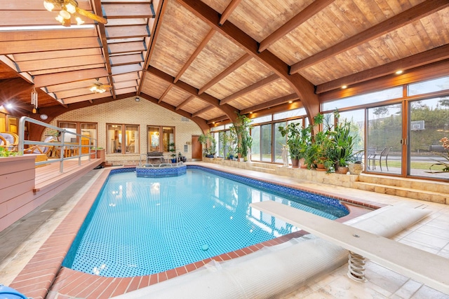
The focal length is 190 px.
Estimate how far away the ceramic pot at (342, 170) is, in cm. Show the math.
Edges: (335, 170), (348, 170)
Physical size ≈ 34.0 cm
Size in the image = 348 − 335 = 13 px
Distance from the camera = focal length × physical size / size in the image = 190 × 34.0 / 13 = 496.9 cm
